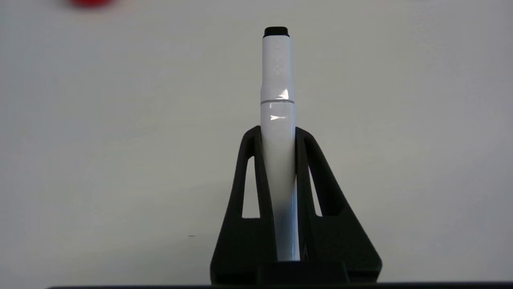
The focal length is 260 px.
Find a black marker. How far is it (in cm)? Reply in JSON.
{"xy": [278, 121], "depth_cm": 11.3}
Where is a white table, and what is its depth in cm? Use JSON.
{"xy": [100, 160], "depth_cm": 18.4}
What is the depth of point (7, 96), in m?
0.192
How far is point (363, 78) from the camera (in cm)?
22.2
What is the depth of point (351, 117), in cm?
21.0
